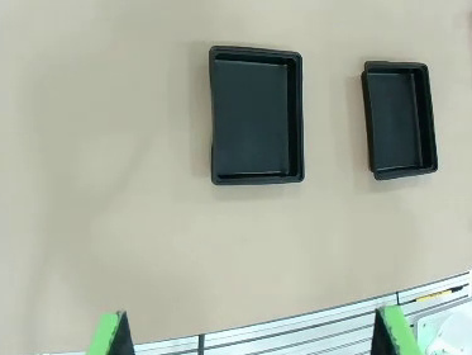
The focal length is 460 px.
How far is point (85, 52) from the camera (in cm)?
56.7
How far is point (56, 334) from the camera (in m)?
0.560
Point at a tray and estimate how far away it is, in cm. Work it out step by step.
Pixel: (256, 84)
Edges: (255, 49), (257, 183)
Apparent size = sqrt((257 - 255)**2 + (183 - 49)**2) = 134 px
Actual size ~ 19.0 cm
Depth = focal length * actual size / apparent size = 460 * 19.0 / 134 = 65.2 cm
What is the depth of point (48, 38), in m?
0.547
